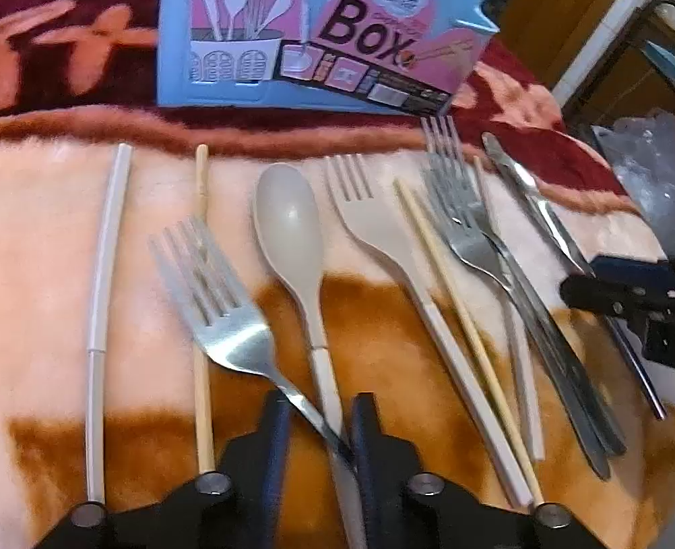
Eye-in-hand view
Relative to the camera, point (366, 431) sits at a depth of 3.9 inches.
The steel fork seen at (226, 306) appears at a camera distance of 5.2 inches.
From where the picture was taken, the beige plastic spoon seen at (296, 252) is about 6.1 inches away.
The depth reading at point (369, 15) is 6.9 inches.
